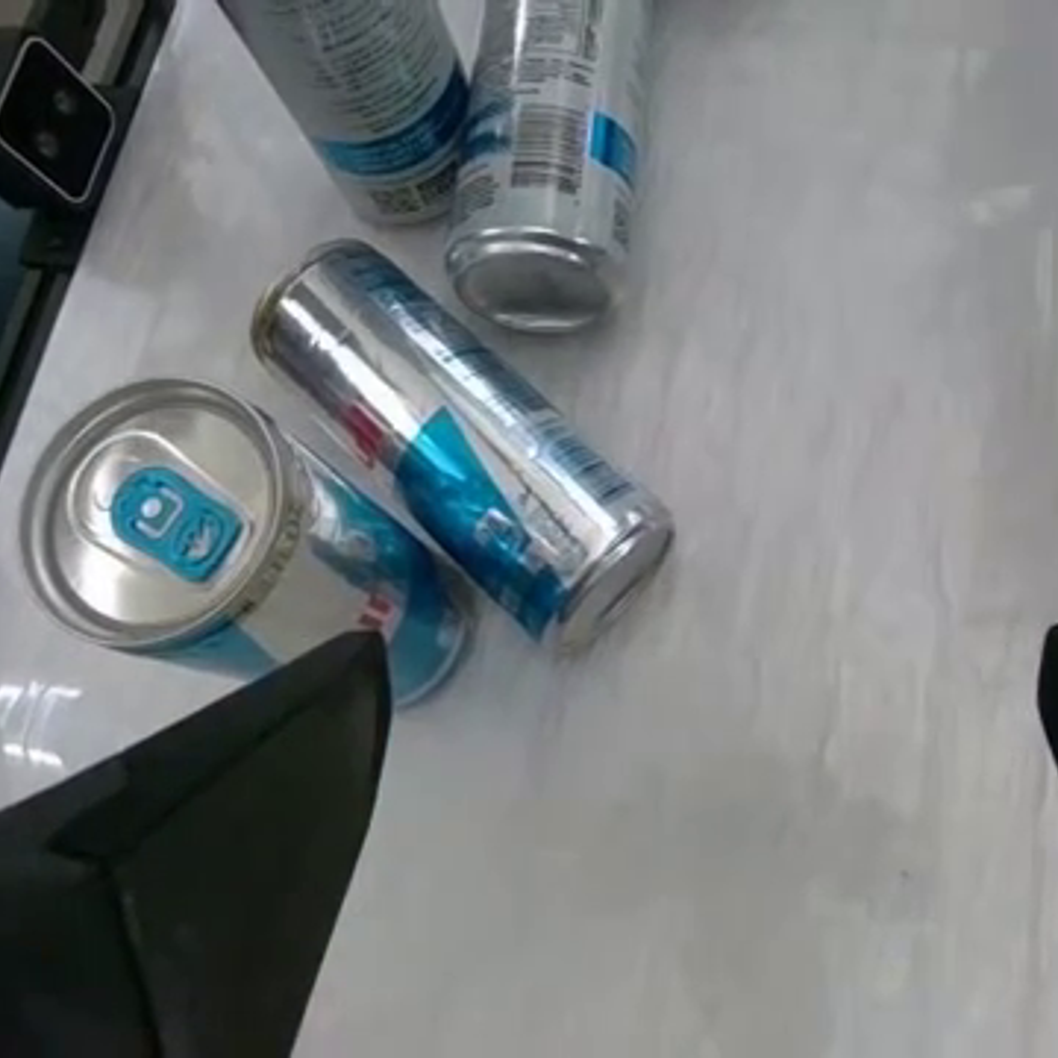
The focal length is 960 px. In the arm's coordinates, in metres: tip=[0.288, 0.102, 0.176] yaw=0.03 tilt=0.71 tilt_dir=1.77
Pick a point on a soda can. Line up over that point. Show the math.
Soda can: at (542, 518)
Going straight down, the gripper lands at: (750, 794)
Gap right in the image ~ -0.051 m
Gap up in the image ~ 0.068 m
Image right, in the arm's axes = (cos(yaw), sin(yaw)) = (cos(0.03), sin(0.03)) = (1.000, 0.030)
Image up, in the arm's axes = (-sin(yaw), cos(yaw)) = (-0.030, 1.000)
Move = gap right * image right + gap up * image up = -0.051 * (1.000, 0.030) + 0.068 * (-0.030, 1.000) = (-0.053, 0.066) m
Goal = tip + move = (0.288, 0.102) + (-0.053, 0.066) = (0.235, 0.168) m
Length of the move = sqrt((-0.053)**2 + 0.066**2) = 0.085 m
Lined up already (within 0.02 m)? 0.085 >= 0.02, so no
